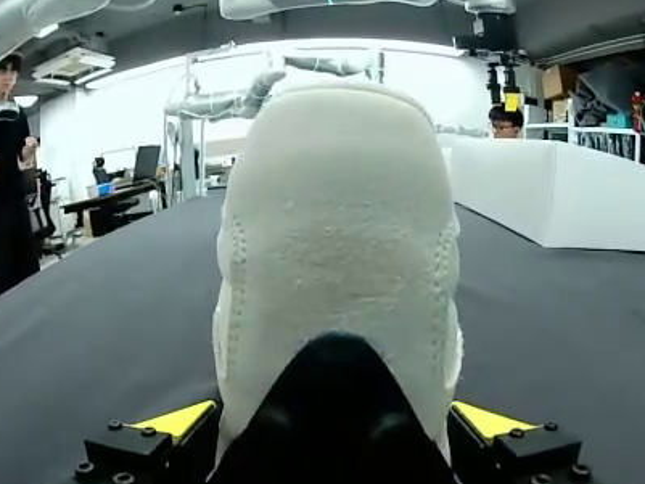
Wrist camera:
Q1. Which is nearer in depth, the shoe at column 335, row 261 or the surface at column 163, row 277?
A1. shoe at column 335, row 261

